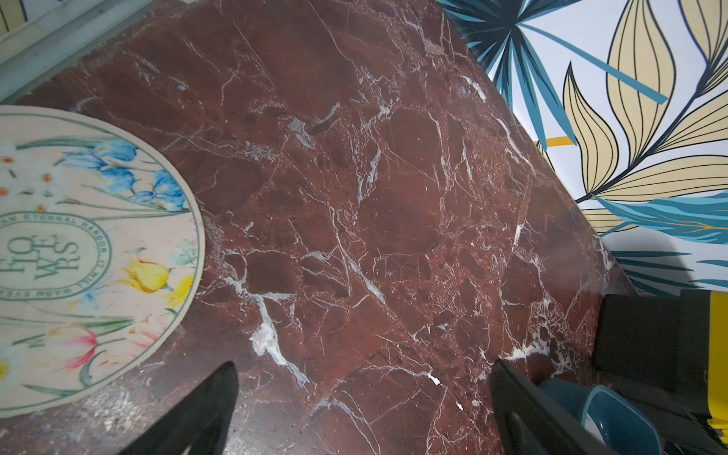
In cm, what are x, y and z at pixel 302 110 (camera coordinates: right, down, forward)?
(-6.0, -10.8, 25.5)

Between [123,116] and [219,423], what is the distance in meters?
0.218

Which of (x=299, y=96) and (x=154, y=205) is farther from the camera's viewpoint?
(x=299, y=96)

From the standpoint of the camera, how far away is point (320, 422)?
233 mm

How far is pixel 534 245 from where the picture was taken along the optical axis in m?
0.414

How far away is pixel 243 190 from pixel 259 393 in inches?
6.35

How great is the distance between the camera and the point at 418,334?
0.292 metres

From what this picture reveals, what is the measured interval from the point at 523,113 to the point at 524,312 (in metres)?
0.316

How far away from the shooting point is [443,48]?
36.0 cm

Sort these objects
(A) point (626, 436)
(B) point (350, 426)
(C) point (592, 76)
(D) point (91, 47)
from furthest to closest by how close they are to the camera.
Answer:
(A) point (626, 436) → (C) point (592, 76) → (B) point (350, 426) → (D) point (91, 47)

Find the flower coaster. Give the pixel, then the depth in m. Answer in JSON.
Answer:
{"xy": [77, 245], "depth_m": 0.170}

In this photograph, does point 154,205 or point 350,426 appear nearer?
point 154,205

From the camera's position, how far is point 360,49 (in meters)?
0.295

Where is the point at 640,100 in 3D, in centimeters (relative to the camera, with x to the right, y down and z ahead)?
(39.0, -16.6, 35.7)

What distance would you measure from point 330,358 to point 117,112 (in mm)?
254

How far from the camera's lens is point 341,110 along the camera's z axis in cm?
27.6

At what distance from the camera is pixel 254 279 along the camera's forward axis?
220mm

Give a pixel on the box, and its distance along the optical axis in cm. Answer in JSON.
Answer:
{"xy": [614, 418], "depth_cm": 40.8}

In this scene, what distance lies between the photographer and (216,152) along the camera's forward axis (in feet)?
0.710
